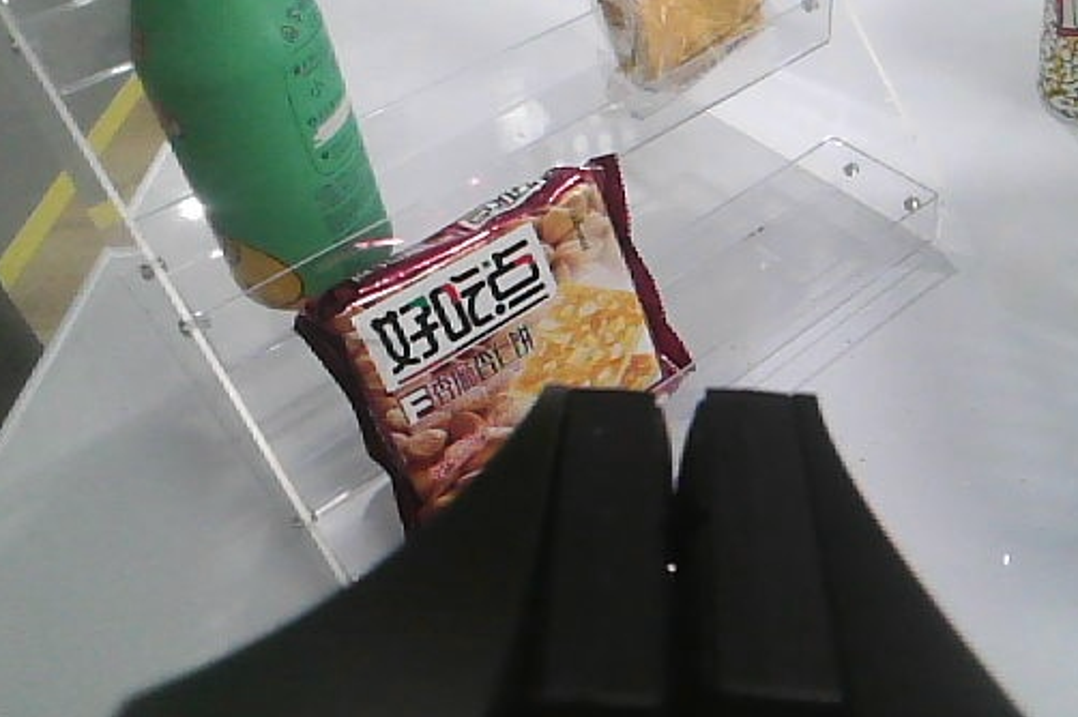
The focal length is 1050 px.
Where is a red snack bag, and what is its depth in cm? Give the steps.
Location: (529, 295)
Endpoints: (358, 415), (638, 260)
Span in pixels = √((638 - 358)² + (415 - 260)²) = 320 px
True span ≈ 13.3 cm
Depth = focal length × true span / span in pixels = 1050 × 13.3 / 320 = 43.6 cm
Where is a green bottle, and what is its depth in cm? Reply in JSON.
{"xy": [237, 67], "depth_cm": 35.6}
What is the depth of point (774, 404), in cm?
11.0
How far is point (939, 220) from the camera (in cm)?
59.3
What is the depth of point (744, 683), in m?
0.071
